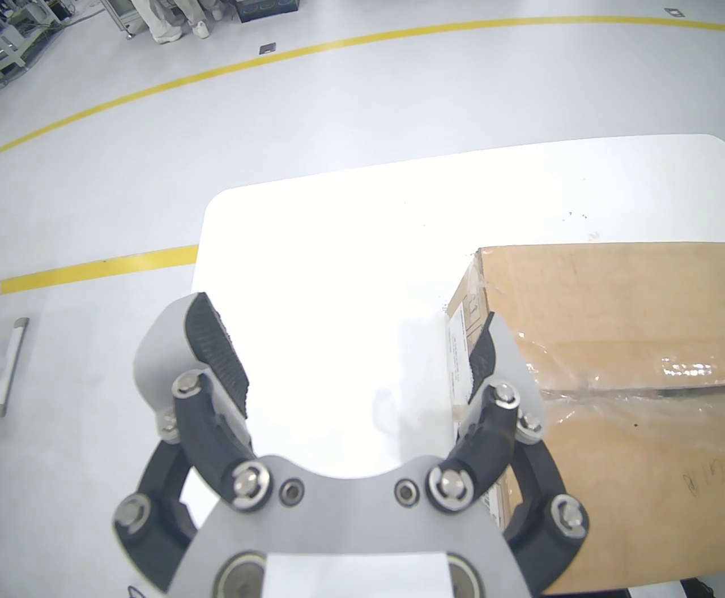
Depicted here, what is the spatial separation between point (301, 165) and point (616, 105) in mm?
1658

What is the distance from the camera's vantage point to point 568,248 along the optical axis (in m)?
0.216

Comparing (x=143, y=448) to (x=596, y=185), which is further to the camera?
(x=143, y=448)

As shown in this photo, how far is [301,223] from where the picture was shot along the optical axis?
1.514ft

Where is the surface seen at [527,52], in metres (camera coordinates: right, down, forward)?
(1.020, -1.452, 1.449)

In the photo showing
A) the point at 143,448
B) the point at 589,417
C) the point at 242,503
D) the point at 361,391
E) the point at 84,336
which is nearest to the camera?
the point at 242,503

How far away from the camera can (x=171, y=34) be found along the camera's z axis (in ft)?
6.513

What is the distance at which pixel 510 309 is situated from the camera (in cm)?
20.6

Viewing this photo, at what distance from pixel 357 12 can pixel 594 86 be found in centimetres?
162.9

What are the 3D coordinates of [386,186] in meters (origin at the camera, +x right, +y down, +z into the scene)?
(0.057, -0.198, 0.463)

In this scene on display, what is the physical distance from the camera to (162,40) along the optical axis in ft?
6.556

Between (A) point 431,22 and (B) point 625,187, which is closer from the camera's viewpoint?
(B) point 625,187

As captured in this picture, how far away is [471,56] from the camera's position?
1483mm

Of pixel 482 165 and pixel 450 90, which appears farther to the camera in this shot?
pixel 450 90

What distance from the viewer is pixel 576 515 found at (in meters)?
0.062

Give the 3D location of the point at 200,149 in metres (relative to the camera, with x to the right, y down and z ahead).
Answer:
(-0.866, -0.864, 1.488)

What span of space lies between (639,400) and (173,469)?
267mm

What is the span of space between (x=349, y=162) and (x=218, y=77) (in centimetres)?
125.1

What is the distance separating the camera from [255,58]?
1733mm

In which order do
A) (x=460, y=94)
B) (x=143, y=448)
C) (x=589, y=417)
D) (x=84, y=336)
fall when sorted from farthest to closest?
(x=460, y=94) > (x=84, y=336) > (x=143, y=448) > (x=589, y=417)

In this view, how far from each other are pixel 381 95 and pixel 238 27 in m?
1.489

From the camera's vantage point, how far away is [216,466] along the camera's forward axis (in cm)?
6.1

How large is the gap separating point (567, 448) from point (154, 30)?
3368mm
